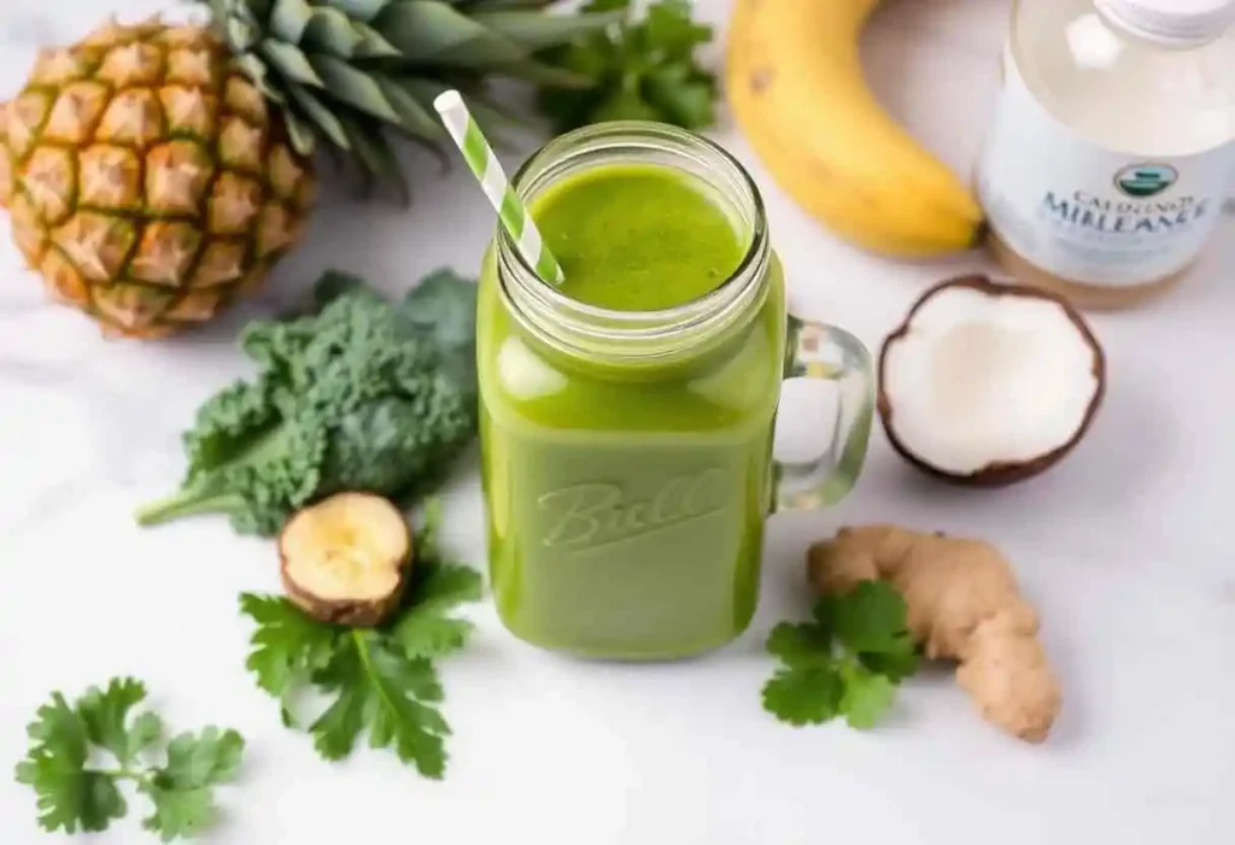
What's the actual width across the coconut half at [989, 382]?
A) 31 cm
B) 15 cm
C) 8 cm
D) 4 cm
C) 8 cm
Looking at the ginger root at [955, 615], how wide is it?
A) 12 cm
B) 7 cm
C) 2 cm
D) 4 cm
D) 4 cm
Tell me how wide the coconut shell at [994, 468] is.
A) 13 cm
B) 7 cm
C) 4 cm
B) 7 cm
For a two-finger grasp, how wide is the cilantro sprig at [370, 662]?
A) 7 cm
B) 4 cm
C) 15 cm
A) 7 cm
